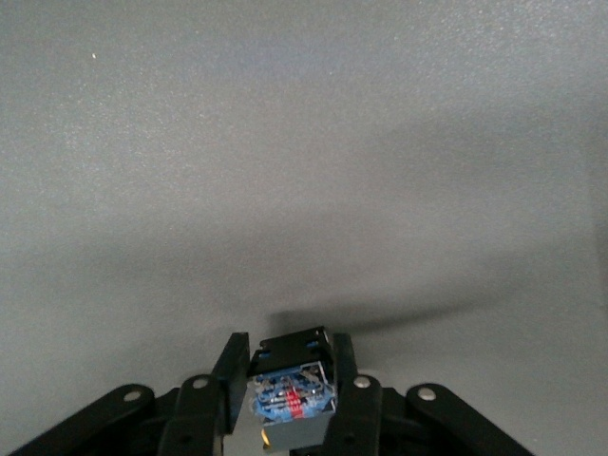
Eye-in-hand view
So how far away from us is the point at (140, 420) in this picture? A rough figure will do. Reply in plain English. The point at (140, 420) lies at roughly 10 centimeters from the camera.
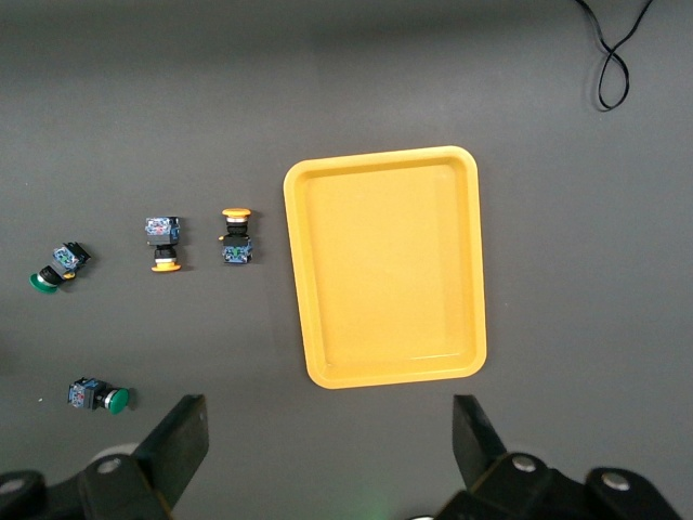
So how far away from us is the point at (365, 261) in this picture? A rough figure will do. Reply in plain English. The point at (365, 261) lies at roughly 62 centimeters from the camera.
